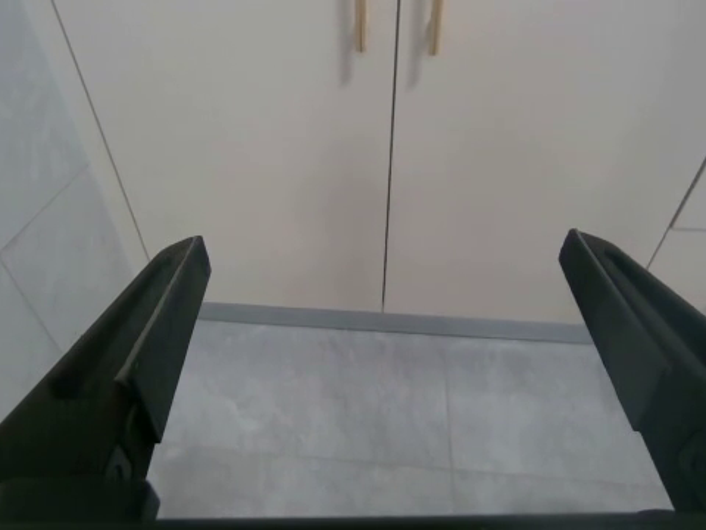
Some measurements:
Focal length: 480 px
[request] What is the depth value of the point at x=502, y=136? [cm] Round it.
[reply] 64
[request] What's the distance to the point at x=646, y=24 from the camera position? [cm] Round it.
[reply] 53
[request] Please report the distance between the lens and the point at x=63, y=309. [cm] Round it.
[reply] 66
[request] the camera and the point at x=269, y=143 more than 40 centimeters apart?
[reply] yes
[request] the depth at the point at x=274, y=128? [cm] Round it.
[reply] 65
[request] The point at x=240, y=252 — depth? [cm] Round it.
[reply] 80
[request] What distance separates the point at x=671, y=224 from the camera? [cm] Round it.
[reply] 72
[request] The point at x=63, y=309 to the point at x=274, y=128, how far? [cm] Round it.
[reply] 39
